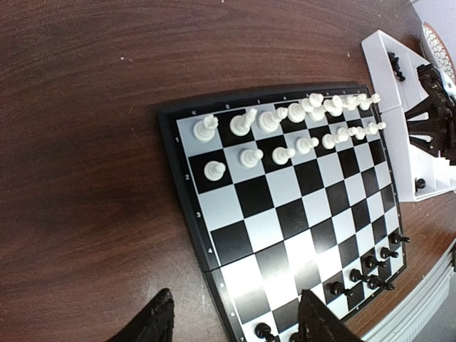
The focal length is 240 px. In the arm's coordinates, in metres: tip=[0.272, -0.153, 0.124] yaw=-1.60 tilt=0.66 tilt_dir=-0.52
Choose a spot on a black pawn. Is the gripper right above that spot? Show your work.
Black pawn: at (385, 253)
Spot straight below the gripper: (191, 256)
Gap right in the picture ≈ 0.241 m
Gap up in the picture ≈ -0.018 m
Picture right, in the arm's axes = (cos(yaw), sin(yaw)) = (cos(-1.60), sin(-1.60)) = (-0.029, -1.000)
Picture up, in the arm's axes = (-sin(yaw), cos(yaw)) = (1.000, -0.029)
Move = gap right · picture right + gap up · picture up = 0.241 · (-0.029, -1.000) + (-0.018) · (1.000, -0.029) = (-0.025, -0.240) m
Target = tip + move = (0.272, -0.153) + (-0.025, -0.240) = (0.247, -0.393) m
Distance to move = √((-0.025)² + (-0.240)²) = 0.241 m
Lined up (within 0.02 m)? 0.241 ≥ 0.02, so no
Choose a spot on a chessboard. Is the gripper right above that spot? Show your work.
Chessboard: at (278, 231)
Spot straight below the gripper: (191, 256)
Gap right in the picture ≈ 0.076 m
Gap up in the picture ≈ 0.022 m
Picture right, in the arm's axes = (cos(yaw), sin(yaw)) = (cos(-1.60), sin(-1.60)) = (-0.029, -1.000)
Picture up, in the arm's axes = (-sin(yaw), cos(yaw)) = (1.000, -0.029)
Move = gap right · picture right + gap up · picture up = 0.076 · (-0.029, -1.000) + 0.022 · (1.000, -0.029) = (0.020, -0.077) m
Target = tip + move = (0.272, -0.153) + (0.020, -0.077) = (0.292, -0.230) m
Distance to move = √(0.020² + (-0.077)²) = 0.080 m
Lined up (within 0.02 m)? 0.080 ≥ 0.02, so no
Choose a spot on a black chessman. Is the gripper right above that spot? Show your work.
Black chessman: at (261, 329)
Spot straight below the gripper: (191, 256)
Gap right in the picture ≈ 0.062 m
Gap up in the picture ≈ -0.074 m
Picture right, in the arm's axes = (cos(yaw), sin(yaw)) = (cos(-1.60), sin(-1.60)) = (-0.029, -1.000)
Picture up, in the arm's axes = (-sin(yaw), cos(yaw)) = (1.000, -0.029)
Move = gap right · picture right + gap up · picture up = 0.062 · (-0.029, -1.000) + (-0.074) · (1.000, -0.029) = (-0.076, -0.060) m
Target = tip + move = (0.272, -0.153) + (-0.076, -0.060) = (0.196, -0.213) m
Distance to move = √((-0.076)² + (-0.060)²) = 0.097 m
Lined up (within 0.02 m)? 0.097 ≥ 0.02, so no
